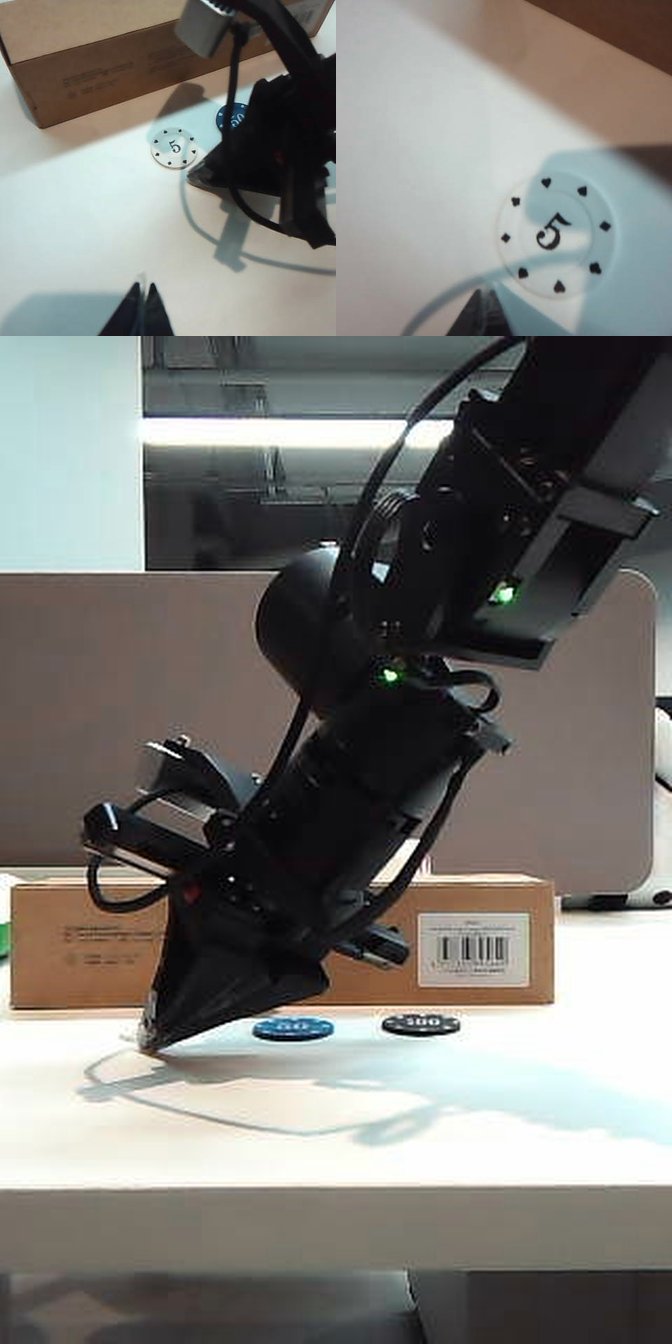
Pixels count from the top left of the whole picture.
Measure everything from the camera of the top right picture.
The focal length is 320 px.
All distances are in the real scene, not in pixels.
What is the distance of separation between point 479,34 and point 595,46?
0.154ft

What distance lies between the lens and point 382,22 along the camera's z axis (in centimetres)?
15.2

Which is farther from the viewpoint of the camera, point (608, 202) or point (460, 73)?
point (460, 73)

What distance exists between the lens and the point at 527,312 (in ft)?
0.325

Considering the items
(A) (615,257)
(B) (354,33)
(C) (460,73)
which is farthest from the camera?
(B) (354,33)

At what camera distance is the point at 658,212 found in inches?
3.53

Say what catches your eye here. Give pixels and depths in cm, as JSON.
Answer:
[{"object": "white chip", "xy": [556, 235], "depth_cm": 10.0}]

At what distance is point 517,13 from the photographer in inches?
4.81

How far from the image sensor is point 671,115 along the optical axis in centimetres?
9.3

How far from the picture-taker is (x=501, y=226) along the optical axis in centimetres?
10.8

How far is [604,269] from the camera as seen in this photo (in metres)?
0.092

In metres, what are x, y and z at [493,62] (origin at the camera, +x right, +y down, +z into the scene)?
(-0.004, -0.040, 0.122)

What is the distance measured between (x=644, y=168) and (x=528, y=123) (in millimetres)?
41

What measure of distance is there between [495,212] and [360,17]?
123mm

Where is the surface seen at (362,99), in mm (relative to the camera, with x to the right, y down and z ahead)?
(-64, -31, 148)

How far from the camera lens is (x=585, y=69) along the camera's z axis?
107mm
